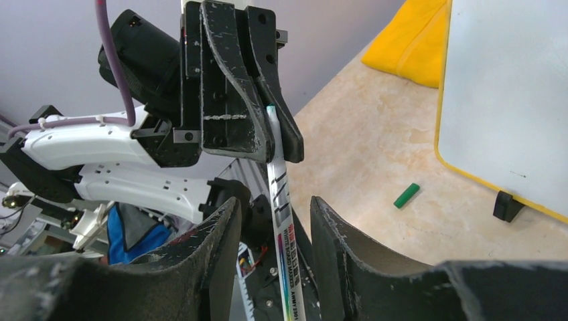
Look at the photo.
What is the depth gap between the gripper fingertips and the whiteboard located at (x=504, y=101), along the approach direction only? Use a full sentence.
Answer:
Only counting the approach direction, the whiteboard is forward of the fingertip plane by 0.149 m.
right of the claw: the whiteboard?
Answer:
Yes
Identify whether the green marker is left or right of the gripper in the image. Use a full sentence.
Answer:
With respect to the fingers, the green marker is located on the right.
Tell me the distance between the camera and the green marker. Use a full sentence.
Answer:
The camera is separated from the green marker by 0.408 m.
